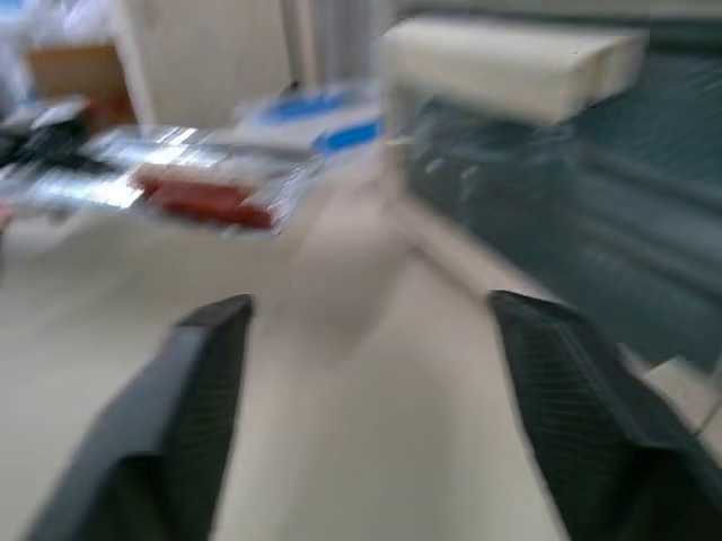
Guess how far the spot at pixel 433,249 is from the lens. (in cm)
30.2cm
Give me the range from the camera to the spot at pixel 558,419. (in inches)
2.7in
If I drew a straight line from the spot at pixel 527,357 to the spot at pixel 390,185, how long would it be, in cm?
28.7cm
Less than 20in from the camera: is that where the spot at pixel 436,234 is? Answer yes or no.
yes
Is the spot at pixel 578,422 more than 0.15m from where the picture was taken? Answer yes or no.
no
